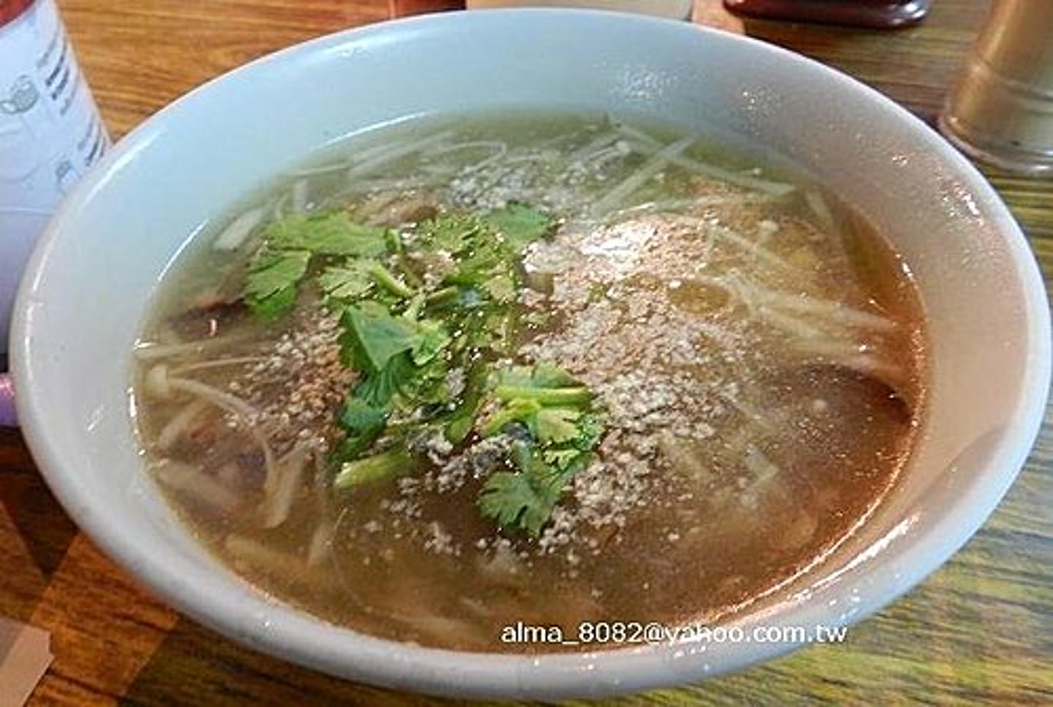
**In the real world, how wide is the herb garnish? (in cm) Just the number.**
6.1

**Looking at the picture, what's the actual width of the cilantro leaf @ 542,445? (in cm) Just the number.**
2.0

